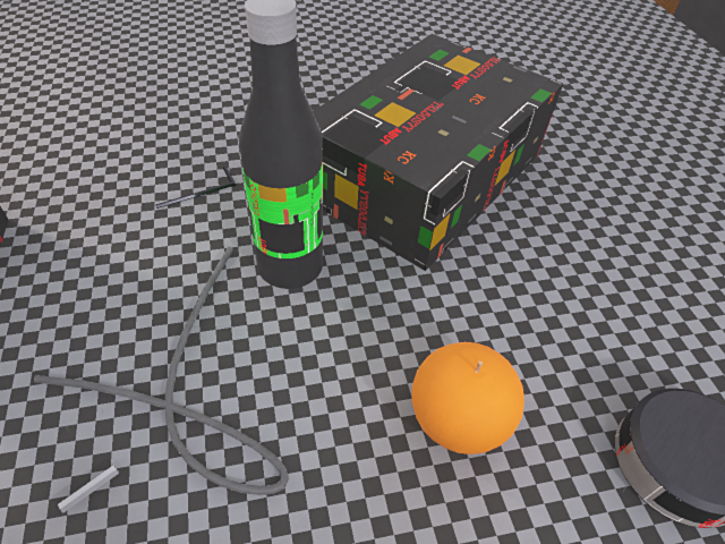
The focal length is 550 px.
Q1. farther from camera: the box at [429, 144] than the hex key at [201, 193]? Answer yes or no.
A1. no

Q2. Tell me: the surface at [691, 431] or the surface at [350, 162], which is nearer the camera?
A2. the surface at [691, 431]

Q3. What distance is there between the hex key at [201, 193] and the surface at [621, 379]? [cm]
A3. 41.2 centimetres

Q4. Tell me the distance from the viewpoint to the surface at [411, 232]. [cm]
A4. 47.9 centimetres

Q5. Tell me whether the surface at [377, 357] is closer to the camera than the surface at [418, 105]. Answer yes or no.
A5. yes

Q6. Check the photo: how much farther is the surface at [597, 149] than the surface at [621, 379]? [cm]
A6. 19.1 centimetres

Q7. What's the straight distance from the box at [429, 144] over to the surface at [691, 431]? [cm]
A7. 28.4 centimetres

